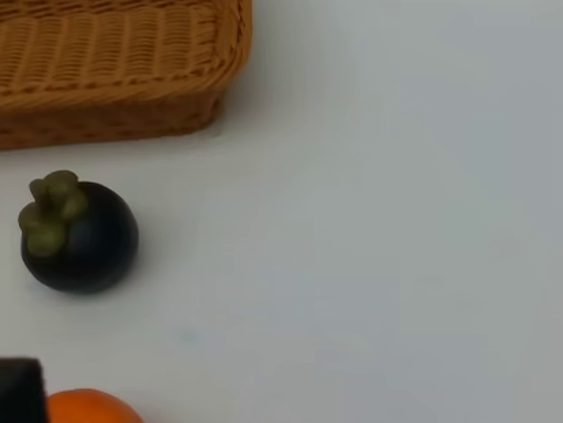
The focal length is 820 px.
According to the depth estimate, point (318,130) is 55.6 cm from the camera.
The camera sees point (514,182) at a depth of 50.5 cm.
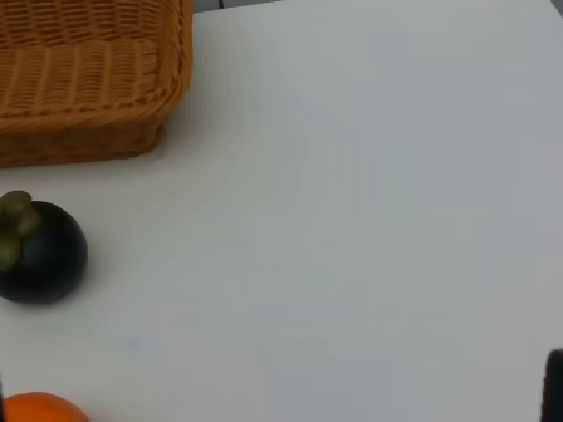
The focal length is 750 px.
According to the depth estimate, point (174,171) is 54.9 cm from the camera.
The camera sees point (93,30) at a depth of 64.9 cm.
